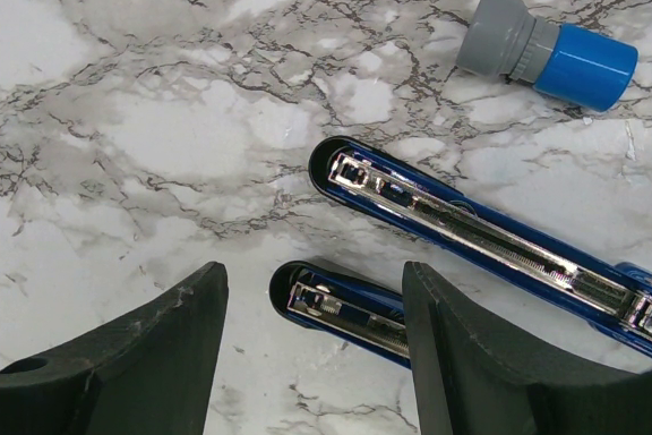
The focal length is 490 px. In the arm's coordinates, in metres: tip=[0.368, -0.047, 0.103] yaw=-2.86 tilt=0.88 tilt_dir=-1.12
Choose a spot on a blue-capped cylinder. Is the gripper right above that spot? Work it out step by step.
Blue-capped cylinder: pixel (577, 64)
Where the gripper would land: (359, 248)
Gap right in the image ≈ 0.089 m
Gap up in the image ≈ 0.075 m
Image right, in the arm's axes = (cos(yaw), sin(yaw)) = (cos(-2.86), sin(-2.86)) = (-0.961, -0.278)
Image up, in the arm's axes = (-sin(yaw), cos(yaw)) = (0.278, -0.961)
Move = gap right · image right + gap up · image up = 0.089 · (-0.961, -0.278) + 0.075 · (0.278, -0.961) = (-0.065, -0.097) m
Target = tip + move = (0.368, -0.047) + (-0.065, -0.097) = (0.303, -0.144) m
Distance to move = √((-0.065)² + (-0.097)²) = 0.117 m
Lined up (within 0.02 m)? 0.117 ≥ 0.02, so no
